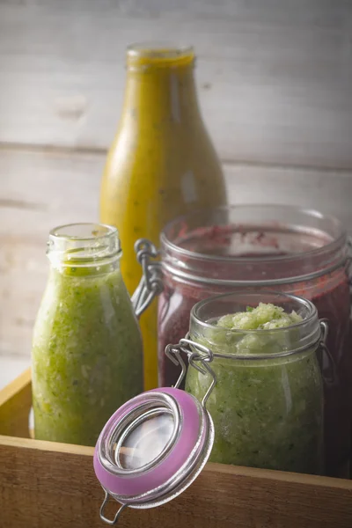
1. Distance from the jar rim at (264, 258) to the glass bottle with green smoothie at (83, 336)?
10.9 cm
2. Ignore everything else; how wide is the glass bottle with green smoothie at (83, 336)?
6.0 cm
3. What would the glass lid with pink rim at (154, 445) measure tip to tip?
9.8 cm
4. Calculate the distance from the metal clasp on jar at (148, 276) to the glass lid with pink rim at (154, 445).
13.7 cm
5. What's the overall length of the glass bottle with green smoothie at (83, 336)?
12.2 cm
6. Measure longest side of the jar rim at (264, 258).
10.7 cm
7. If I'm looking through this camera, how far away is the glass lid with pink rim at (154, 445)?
59.4 cm
